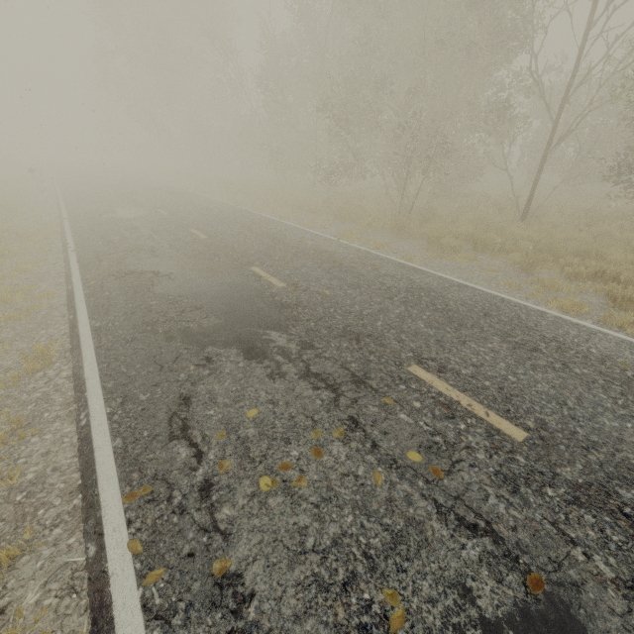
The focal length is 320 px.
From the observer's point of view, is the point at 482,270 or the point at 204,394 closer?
the point at 204,394

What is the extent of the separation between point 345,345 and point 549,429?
104 inches

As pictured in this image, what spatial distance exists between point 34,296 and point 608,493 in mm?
10214

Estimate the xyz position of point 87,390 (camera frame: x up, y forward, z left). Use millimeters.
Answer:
(-985, 4230, 3060)

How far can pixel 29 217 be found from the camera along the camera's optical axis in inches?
583

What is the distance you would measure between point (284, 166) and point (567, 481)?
23721 mm

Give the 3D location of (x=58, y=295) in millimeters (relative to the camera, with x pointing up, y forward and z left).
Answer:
(480, 7145, 5816)

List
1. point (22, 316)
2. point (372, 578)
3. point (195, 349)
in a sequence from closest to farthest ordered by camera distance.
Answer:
point (372, 578) → point (195, 349) → point (22, 316)

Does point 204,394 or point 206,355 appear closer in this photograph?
point 204,394

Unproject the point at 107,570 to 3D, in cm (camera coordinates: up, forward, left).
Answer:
(-196, 246, 162)

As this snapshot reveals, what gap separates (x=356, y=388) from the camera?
159 inches

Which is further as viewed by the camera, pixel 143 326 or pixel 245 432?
pixel 143 326

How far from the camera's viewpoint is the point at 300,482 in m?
2.95

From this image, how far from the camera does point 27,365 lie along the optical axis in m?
4.75

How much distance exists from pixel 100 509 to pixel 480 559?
10.6 ft

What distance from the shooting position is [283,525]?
8.70 ft

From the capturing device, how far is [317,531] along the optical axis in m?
2.60

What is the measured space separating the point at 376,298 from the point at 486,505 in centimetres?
413

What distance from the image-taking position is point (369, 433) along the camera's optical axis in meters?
3.42

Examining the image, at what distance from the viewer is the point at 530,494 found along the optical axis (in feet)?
9.20

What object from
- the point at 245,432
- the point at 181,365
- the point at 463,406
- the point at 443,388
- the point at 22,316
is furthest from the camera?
the point at 22,316

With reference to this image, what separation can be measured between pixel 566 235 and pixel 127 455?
43.0ft

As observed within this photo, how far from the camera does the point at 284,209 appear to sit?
16.3 m
